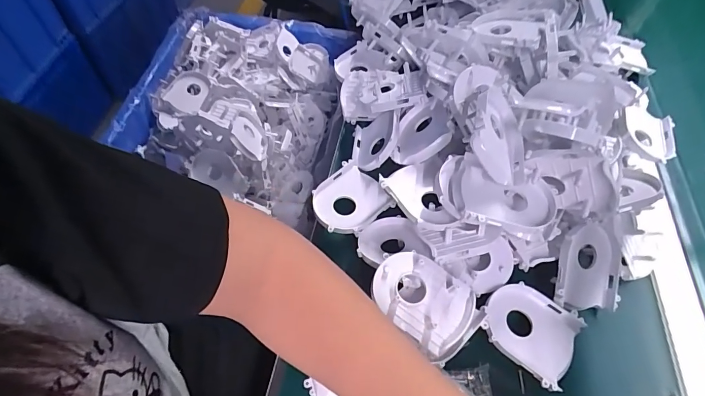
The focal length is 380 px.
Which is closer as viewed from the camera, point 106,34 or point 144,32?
point 106,34

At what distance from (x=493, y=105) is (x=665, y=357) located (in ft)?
0.921

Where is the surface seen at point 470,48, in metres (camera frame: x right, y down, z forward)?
(0.128, -0.163, 0.414)

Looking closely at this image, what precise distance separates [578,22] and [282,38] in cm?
51.6

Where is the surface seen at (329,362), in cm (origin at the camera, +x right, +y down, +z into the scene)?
(-1.5, 10.7, 24.7)

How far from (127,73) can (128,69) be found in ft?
0.045

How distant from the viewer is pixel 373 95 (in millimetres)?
425

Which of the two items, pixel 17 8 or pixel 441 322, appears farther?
pixel 17 8

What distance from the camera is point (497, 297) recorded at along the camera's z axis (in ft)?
1.116

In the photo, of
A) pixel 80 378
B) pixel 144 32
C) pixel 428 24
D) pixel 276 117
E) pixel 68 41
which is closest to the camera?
pixel 80 378

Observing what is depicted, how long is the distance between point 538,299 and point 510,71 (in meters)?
0.261

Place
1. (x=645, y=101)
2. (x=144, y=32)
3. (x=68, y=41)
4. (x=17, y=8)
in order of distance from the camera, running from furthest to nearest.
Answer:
(x=144, y=32) → (x=68, y=41) → (x=17, y=8) → (x=645, y=101)

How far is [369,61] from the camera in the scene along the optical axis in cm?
53.7

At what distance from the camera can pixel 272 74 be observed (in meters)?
0.734

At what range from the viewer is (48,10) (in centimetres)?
101.2

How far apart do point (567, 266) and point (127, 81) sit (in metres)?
1.346

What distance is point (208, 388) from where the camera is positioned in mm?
450

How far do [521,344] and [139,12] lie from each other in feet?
4.821

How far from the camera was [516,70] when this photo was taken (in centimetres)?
44.1

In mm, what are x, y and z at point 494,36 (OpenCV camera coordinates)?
(156, -177, 416)

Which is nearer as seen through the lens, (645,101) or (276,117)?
(645,101)

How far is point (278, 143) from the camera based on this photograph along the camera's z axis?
601 mm

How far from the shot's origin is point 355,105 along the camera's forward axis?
46.8 centimetres
